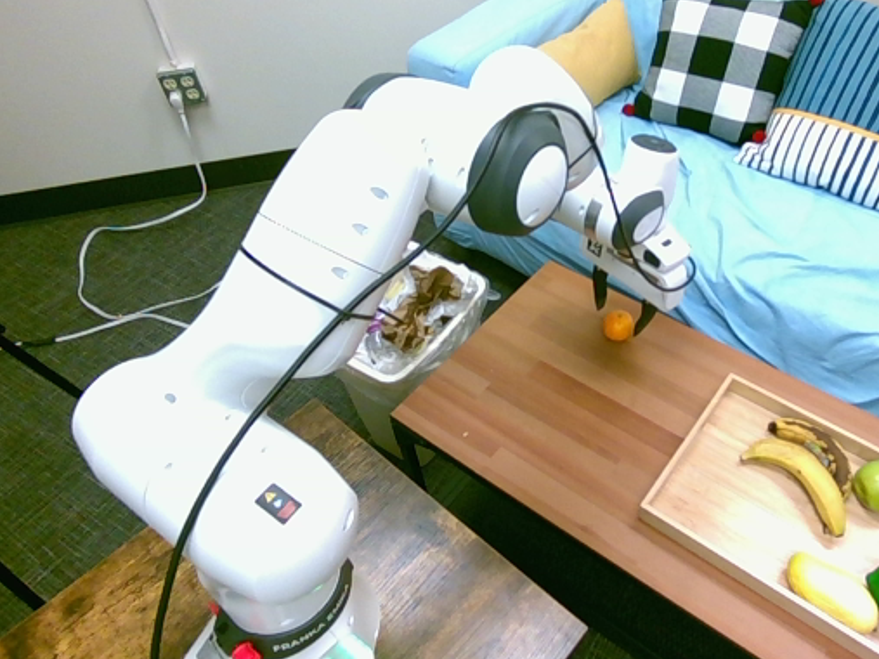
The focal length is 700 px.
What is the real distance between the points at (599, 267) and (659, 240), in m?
0.158
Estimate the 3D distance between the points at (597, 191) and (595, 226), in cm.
4.7
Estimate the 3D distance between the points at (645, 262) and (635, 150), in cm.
17.8
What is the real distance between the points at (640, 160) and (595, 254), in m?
0.239
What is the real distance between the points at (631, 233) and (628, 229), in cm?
0.8
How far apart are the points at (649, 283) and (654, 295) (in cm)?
2.1
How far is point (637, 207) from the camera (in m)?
0.937
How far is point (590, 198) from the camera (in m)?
0.953
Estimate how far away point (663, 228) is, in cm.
105.8
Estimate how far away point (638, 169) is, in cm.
95.8
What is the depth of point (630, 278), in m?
1.129
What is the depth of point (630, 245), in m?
0.961
